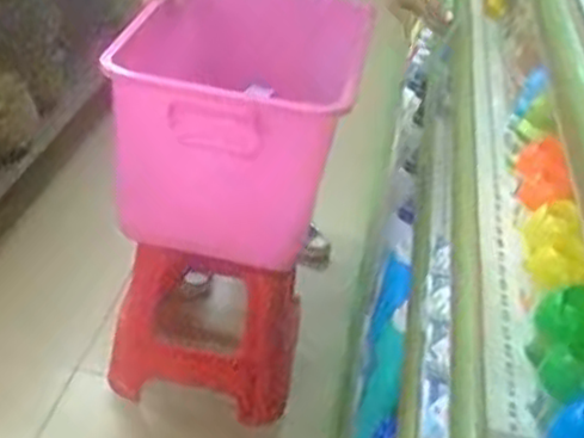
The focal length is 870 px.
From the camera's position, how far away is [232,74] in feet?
5.941

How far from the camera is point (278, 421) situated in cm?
177.7

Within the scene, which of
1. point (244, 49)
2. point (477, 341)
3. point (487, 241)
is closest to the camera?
point (477, 341)

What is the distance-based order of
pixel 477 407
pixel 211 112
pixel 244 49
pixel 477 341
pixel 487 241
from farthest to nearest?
1. pixel 244 49
2. pixel 211 112
3. pixel 487 241
4. pixel 477 341
5. pixel 477 407

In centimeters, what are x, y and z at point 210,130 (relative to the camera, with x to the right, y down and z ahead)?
(-13.0, -14.1, 138.0)

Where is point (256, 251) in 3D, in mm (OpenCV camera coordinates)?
(-61, 55, 1476)

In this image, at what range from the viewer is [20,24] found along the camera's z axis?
1.946 meters

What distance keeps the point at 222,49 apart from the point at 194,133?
462mm

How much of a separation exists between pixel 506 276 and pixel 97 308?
1.203 metres

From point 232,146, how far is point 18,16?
0.811 metres

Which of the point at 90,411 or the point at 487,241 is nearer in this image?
the point at 487,241

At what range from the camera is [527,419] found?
0.685 meters

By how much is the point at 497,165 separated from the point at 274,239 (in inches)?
19.65

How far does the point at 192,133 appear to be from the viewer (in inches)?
54.98

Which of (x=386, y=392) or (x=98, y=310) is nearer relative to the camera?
(x=386, y=392)

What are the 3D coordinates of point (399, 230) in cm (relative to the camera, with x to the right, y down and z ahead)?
(22.1, 2.5, 183.6)

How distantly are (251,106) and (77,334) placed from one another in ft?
2.650

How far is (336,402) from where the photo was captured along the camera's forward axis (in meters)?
1.745

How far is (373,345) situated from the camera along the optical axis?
1.624m

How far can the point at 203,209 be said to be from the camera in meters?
1.462

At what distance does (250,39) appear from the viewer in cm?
178.3

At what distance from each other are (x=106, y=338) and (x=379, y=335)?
25.86 inches
